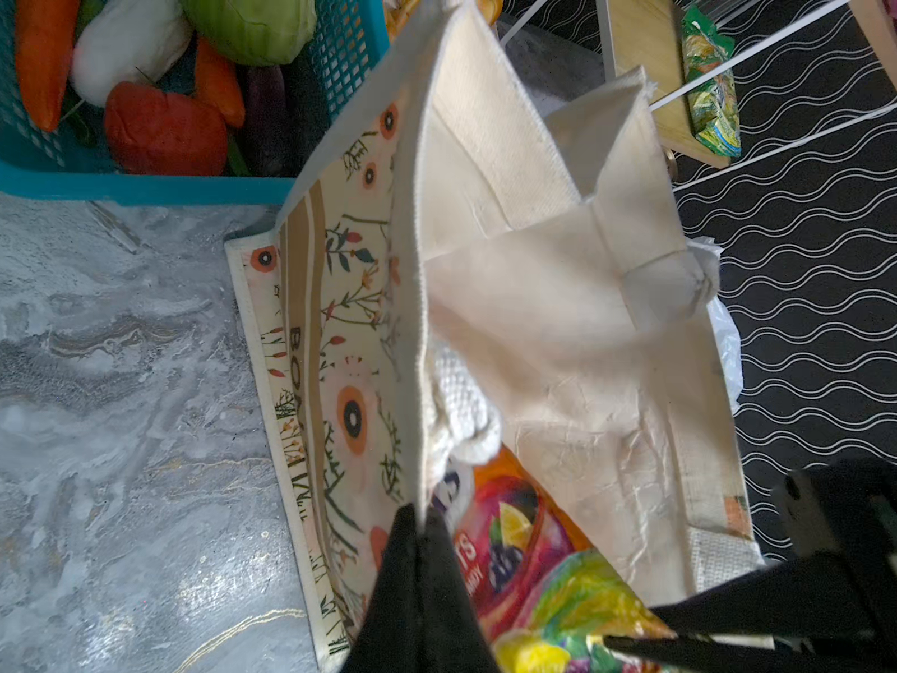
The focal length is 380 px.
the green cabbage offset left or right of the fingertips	Left: 11.4 cm
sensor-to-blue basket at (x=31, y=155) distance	21.8 cm
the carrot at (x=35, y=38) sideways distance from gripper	Left: 23.6 cm
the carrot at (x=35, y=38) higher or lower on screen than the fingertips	Higher
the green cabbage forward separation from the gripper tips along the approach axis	26.7 cm
